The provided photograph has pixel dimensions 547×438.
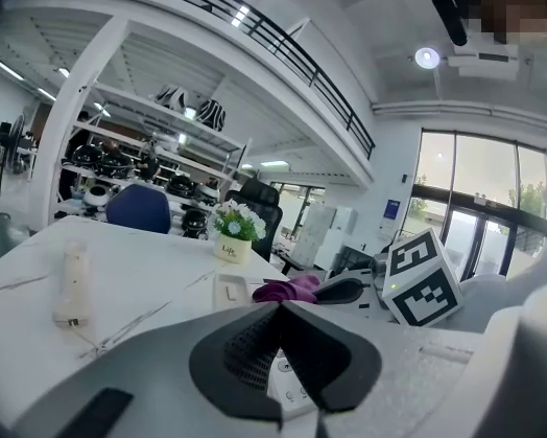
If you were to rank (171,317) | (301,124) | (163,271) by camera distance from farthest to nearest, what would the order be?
(301,124), (163,271), (171,317)

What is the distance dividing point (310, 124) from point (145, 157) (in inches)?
187.64

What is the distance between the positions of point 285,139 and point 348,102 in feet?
5.157

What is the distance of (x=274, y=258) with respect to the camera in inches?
162.67

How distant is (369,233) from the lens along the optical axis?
3378 mm

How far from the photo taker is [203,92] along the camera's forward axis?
2.326 m

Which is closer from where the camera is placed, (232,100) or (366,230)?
(232,100)

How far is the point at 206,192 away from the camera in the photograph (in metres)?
1.809

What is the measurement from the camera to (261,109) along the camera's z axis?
2504 mm

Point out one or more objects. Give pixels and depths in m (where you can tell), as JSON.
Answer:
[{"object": "handset", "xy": [72, 282]}, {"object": "cloth", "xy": [285, 290], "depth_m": 0.200}]

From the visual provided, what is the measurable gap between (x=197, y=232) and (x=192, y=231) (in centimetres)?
6.4

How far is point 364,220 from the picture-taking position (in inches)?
138.75

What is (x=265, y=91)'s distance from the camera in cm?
167.5

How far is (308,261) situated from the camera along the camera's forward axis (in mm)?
4062

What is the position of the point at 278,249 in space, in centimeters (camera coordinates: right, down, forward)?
(14.0, 93.0, 476.1)

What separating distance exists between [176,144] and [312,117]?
191.1 cm

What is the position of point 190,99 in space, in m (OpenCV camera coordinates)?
(-1.654, -2.354, 2.499)

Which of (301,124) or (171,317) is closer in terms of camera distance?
(171,317)
